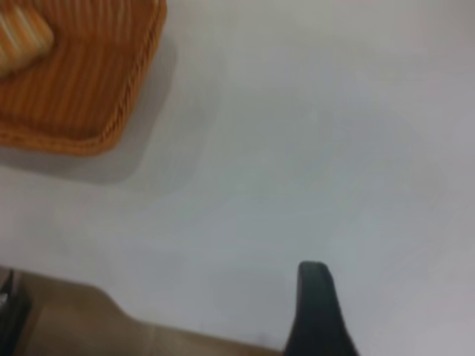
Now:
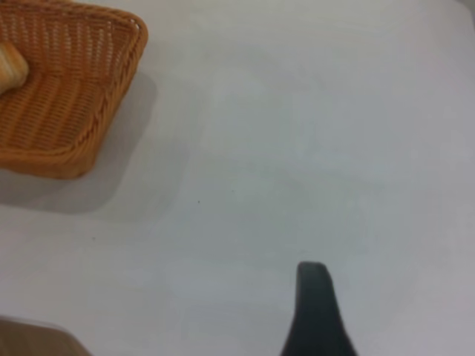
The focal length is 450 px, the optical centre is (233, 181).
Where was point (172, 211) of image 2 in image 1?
[192, 183]
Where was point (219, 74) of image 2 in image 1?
[240, 35]
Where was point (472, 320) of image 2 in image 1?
[460, 291]
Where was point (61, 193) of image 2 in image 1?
[92, 163]
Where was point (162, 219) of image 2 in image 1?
[184, 191]
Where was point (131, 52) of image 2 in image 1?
[151, 31]
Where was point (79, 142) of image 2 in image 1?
[106, 133]
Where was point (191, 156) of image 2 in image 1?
[210, 126]
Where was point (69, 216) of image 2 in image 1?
[100, 186]
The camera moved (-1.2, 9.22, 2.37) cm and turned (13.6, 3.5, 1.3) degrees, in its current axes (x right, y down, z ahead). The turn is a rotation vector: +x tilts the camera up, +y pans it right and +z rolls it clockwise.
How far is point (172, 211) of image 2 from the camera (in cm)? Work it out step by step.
Match in image 1: (192, 183)
Lens distortion: small
Corrected for the turn = (192, 183) rotated by (-13.6, -3.5, -1.3) degrees = (164, 294)
Parallax in y = 294 - 211 = 83 px
Pixels from centre = 294 - 181 = 113 px
Depth = (focal length * move down - pixels from centre * move ahead) / parallax = (450 * 9.22 - 113 * 2.37) / 83 = (4149 - 267.81) / 83 = 3881.19 / 83 = 46.8 cm
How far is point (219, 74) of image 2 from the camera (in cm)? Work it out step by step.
Match in image 1: (240, 35)
Lens distortion: small
Corrected for the turn = (240, 35) rotated by (-13.6, -3.5, -1.3) degrees = (211, 147)
Parallax in y = 147 - 74 = 73 px
Pixels from centre = 147 - 181 = -34 px
Depth = (focal length * move down - pixels from centre * move ahead) / parallax = (450 * 9.22 - (-34) * 2.37) / 73 = (4149 - (-80.58)) / 73 = 4229.58 / 73 = 57.9 cm
